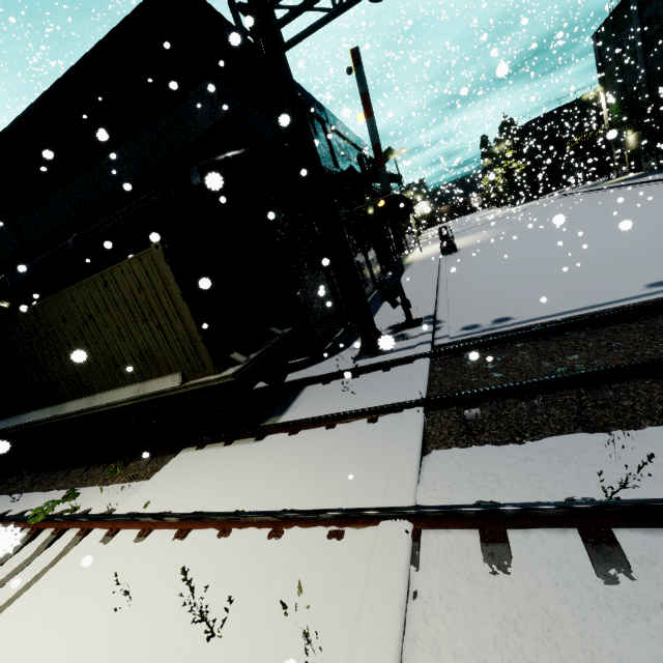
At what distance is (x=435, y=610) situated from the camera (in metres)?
2.70

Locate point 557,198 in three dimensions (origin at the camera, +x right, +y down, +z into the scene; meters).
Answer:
(29.21, -17.18, 42.78)

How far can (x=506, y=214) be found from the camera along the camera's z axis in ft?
154

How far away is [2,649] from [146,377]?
4.33m

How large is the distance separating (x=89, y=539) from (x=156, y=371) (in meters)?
3.02

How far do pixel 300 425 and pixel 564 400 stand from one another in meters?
4.27

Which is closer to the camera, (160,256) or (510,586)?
(510,586)

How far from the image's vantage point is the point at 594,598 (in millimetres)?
2410

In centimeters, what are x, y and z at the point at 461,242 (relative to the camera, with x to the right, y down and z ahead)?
(1242, -846, 3166)

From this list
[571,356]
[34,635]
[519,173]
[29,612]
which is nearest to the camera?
[34,635]

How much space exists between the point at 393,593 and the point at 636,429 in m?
3.40

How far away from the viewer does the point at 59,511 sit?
21.9ft

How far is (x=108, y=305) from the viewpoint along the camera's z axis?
22.5 feet

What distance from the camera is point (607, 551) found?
2.63 metres

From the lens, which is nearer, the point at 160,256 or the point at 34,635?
the point at 34,635

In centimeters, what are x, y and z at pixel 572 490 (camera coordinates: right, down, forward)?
(236, 156, 325)

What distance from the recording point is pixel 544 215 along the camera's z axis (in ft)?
94.9

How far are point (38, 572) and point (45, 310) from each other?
17.3ft

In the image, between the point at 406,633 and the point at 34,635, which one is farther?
the point at 34,635

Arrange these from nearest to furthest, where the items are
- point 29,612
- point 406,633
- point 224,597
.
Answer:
point 406,633, point 224,597, point 29,612

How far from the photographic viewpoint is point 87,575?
4.46 meters

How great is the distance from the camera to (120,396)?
740 centimetres

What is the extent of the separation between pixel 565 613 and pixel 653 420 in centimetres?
278
